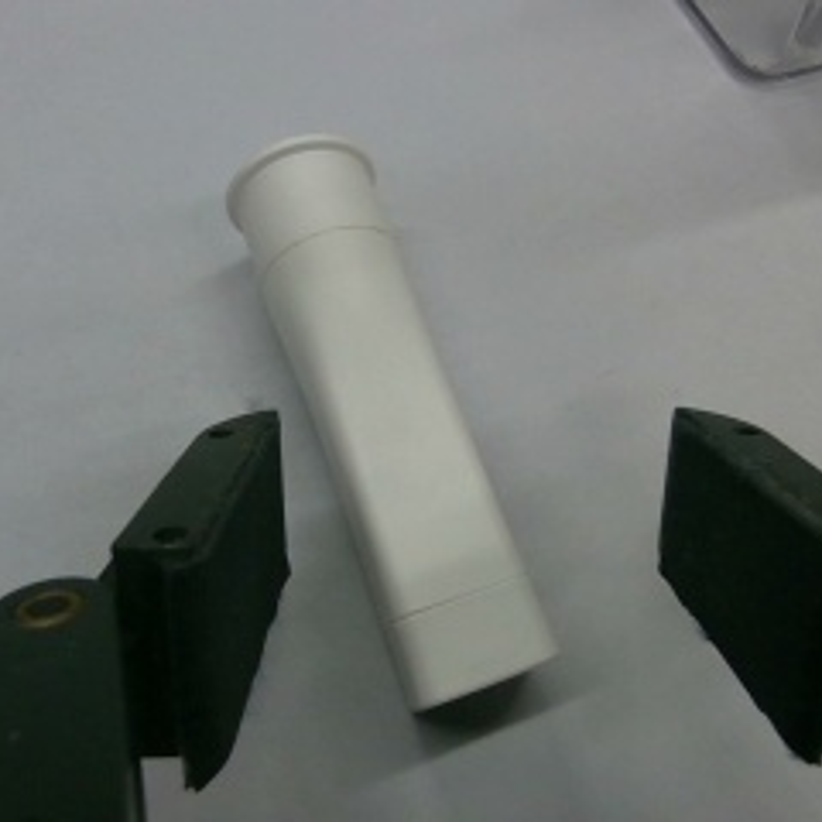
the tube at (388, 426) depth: 11 centimeters
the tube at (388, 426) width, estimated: 2 centimeters
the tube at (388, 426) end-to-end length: 9 centimeters
